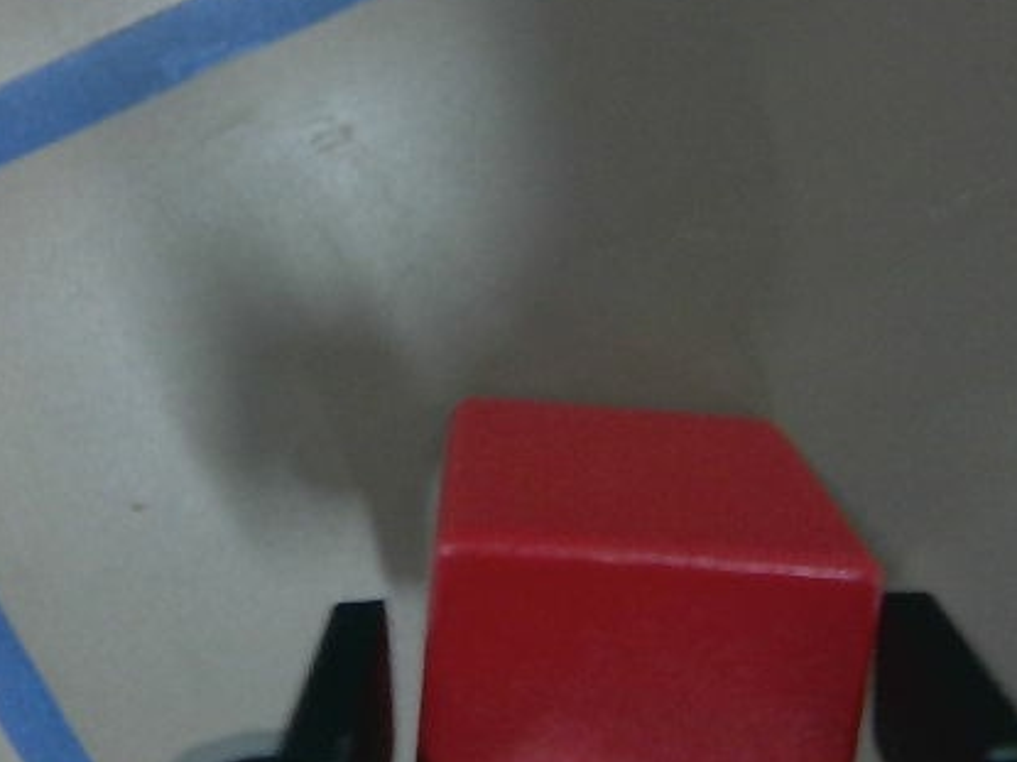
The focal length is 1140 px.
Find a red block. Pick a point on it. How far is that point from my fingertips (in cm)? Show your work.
Where the fingertips would meet: at (629, 649), depth ≈ 16.0 cm
Red block: at (657, 591), depth ≈ 12.1 cm
Forward = object depth − fingertip depth = 12.1 − 16.0 = -3.9 cm
Right of the fingertips ≈ 0.0 cm
Down from the fingertips ≈ -2.0 cm
Distance = √(forward² + right² + down²) = √((-3.9)² + 0.0² + (-2.0)²) = 4.4 cm
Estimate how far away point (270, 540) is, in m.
0.172
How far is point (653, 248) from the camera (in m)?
0.165
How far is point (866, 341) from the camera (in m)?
0.170
